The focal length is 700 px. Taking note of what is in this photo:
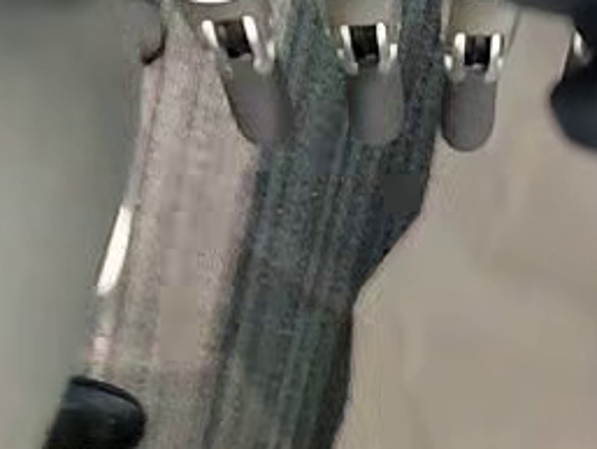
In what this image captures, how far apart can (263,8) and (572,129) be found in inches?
3.73

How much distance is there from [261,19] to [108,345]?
61.5 cm

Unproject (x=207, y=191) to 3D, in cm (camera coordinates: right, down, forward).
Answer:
(-8.4, -3.1, 69.7)

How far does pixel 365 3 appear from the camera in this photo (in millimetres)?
145

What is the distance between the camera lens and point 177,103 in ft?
2.216

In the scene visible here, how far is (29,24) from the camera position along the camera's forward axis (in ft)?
0.394

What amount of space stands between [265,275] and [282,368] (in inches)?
4.14

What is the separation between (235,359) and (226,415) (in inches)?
2.44

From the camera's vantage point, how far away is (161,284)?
0.710 meters

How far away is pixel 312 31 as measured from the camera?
2.232ft

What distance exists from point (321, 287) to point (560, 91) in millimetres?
683

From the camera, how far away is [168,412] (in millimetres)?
740

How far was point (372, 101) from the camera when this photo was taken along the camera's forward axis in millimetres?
177

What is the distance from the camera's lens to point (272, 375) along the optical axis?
2.469 feet

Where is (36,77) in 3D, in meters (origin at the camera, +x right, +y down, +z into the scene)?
(-0.041, -0.023, 0.120)

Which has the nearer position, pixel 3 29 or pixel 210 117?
pixel 3 29

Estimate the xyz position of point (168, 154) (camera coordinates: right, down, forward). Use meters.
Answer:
(-0.119, -0.065, 0.685)

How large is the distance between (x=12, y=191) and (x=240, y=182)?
0.587 meters

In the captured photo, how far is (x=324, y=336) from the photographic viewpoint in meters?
0.754
